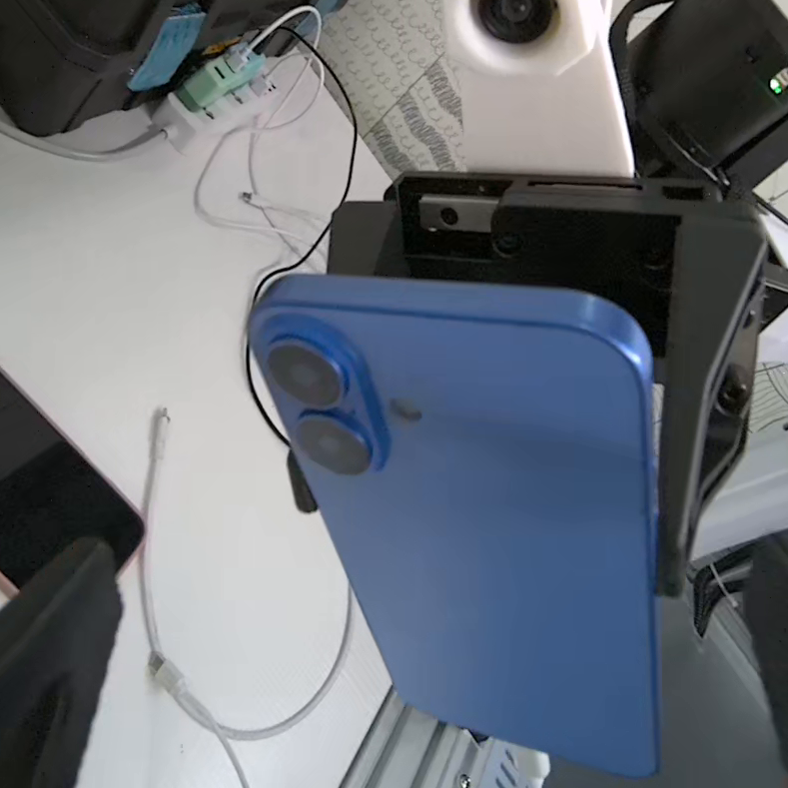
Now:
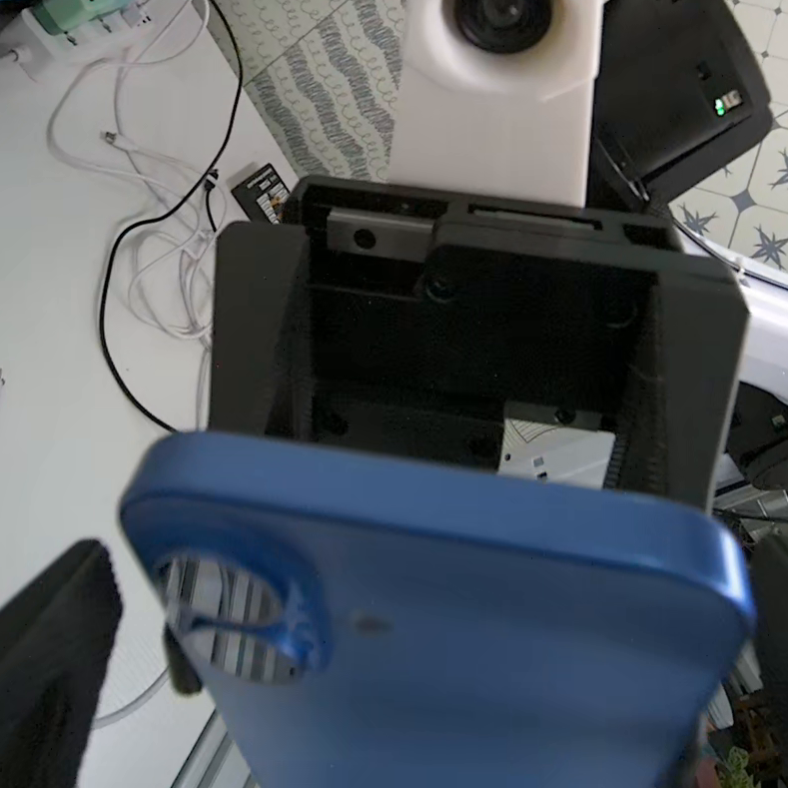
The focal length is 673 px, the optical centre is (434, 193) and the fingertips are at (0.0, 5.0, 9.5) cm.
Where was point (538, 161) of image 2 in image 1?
[581, 137]
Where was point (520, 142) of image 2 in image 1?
[562, 121]
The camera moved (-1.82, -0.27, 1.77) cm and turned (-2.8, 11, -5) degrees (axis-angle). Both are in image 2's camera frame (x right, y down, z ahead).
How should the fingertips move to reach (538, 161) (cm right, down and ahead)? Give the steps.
Match in image 1: (581, 137)
Lens distortion: small
Corrected for the turn = (581, 137) rotated by (2.8, -11, 5) degrees = (456, 113)
Shift in x = 456 - 538 = -82 px
Pixels from centre = 456 - 434 = 22 px
Depth = (focal length × move right - pixels from centre × move ahead) / shift = (673 × (-1.82) - 22 × 1.77) / (-82) = (-1224.86 - 38.94) / (-82) = -1263.8 / (-82) = 15.4 cm
Right of the camera = (x - centre x) × depth / focal length = (538 - 434) × 15.4 / 673 = 2.4 cm
Down from the camera = (y - centre y) × depth / focal length = (161 - 193) × 15.4 / 673 = -0.7 cm
Offset = (right, down, depth) - fingertips = (2.4, -0.7, 15.4) - (0.0, 5.0, 9.5) = (2.4, -5.7, 5.9) cm
Between the fingers? no
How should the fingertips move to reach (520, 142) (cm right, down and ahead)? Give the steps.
Match in image 1: (562, 121)
Lens distortion: small
Corrected for the turn = (562, 121) rotated by (2.8, -11, 5) degrees = (439, 95)
Shift in x = 439 - 520 = -81 px
Pixels from centre = 439 - 434 = 5 px
Depth = (focal length × move right - pixels from centre × move ahead) / shift = (673 × (-1.82) - 5 × 1.77) / (-81) = (-1224.86 - 8.85) / (-81) = -1233.71 / (-81) = 15.2 cm
Right of the camera = (x - centre x) × depth / focal length = (520 - 434) × 15.2 / 673 = 1.9 cm
Down from the camera = (y - centre y) × depth / focal length = (142 - 193) × 15.2 / 673 = -1.2 cm
Offset = (right, down, depth) - fingertips = (1.9, -1.2, 15.2) - (0.0, 5.0, 9.5) = (1.9, -6.2, 5.7) cm
Between the fingers? no
